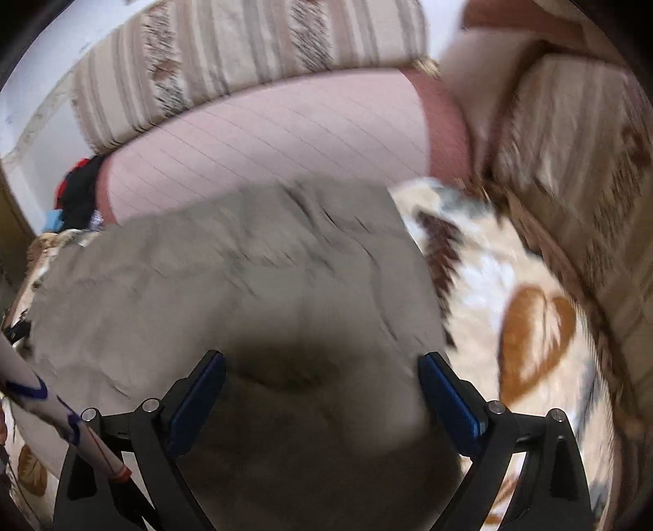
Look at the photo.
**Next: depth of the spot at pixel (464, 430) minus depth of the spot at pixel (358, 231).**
-10.6 cm

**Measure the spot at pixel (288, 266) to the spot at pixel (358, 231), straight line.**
5.4 cm

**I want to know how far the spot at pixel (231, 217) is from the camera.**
18.2 cm

